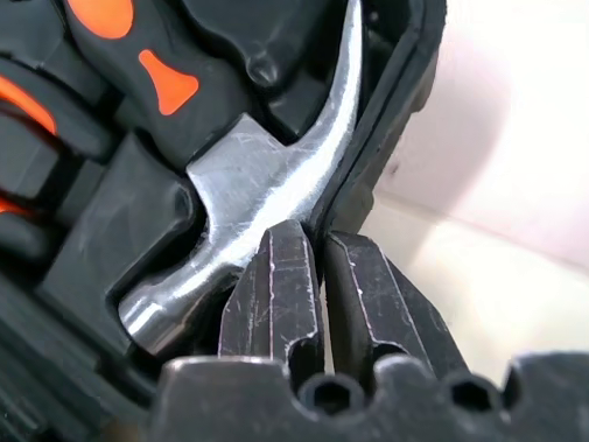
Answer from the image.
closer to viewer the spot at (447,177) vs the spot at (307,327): The spot at (307,327).
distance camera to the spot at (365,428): 2in.
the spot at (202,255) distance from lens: 4in.
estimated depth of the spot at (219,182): 4in.
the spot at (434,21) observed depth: 4in.
